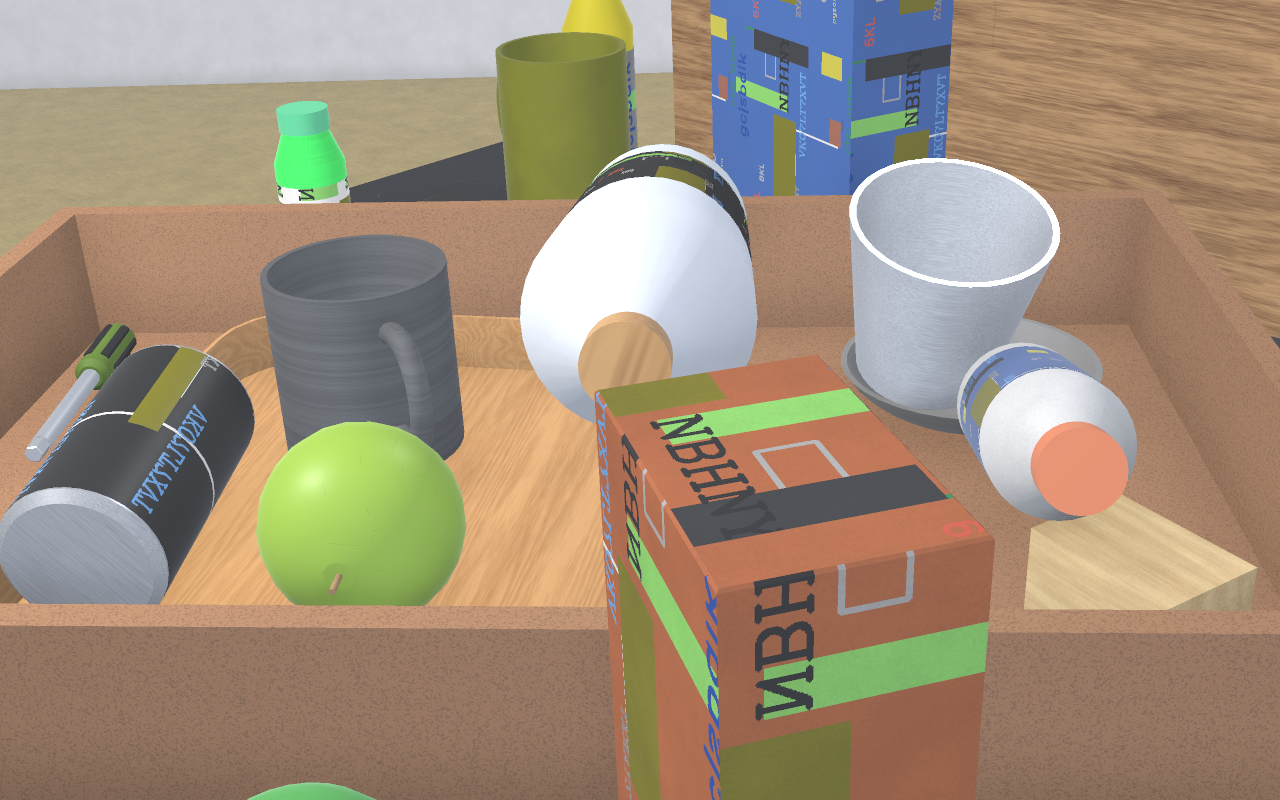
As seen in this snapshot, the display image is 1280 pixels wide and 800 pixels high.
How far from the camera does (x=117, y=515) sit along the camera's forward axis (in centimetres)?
55.4

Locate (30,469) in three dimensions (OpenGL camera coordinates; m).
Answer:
(-0.291, -0.033, -0.714)

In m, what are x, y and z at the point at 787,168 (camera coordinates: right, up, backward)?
(0.086, 0.135, -0.876)

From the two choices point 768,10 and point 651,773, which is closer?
point 651,773

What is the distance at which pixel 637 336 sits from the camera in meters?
0.475

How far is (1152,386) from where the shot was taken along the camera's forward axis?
745mm

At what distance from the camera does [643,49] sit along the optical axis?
377.3cm

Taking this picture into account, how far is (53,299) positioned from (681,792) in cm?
56.9

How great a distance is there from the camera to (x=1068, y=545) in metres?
0.532

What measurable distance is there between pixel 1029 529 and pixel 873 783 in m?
0.322

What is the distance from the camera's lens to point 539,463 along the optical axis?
2.273 feet

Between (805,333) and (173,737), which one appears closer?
(173,737)

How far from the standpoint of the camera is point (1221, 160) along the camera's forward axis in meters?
0.974

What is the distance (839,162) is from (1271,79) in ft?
1.018

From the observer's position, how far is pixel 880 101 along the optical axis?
811mm

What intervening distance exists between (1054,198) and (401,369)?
365mm

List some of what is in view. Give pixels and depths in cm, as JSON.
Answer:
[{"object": "bottle", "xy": [642, 279], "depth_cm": 50.8}, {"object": "mug", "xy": [365, 338], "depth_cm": 65.1}]

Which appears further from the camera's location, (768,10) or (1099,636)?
(768,10)
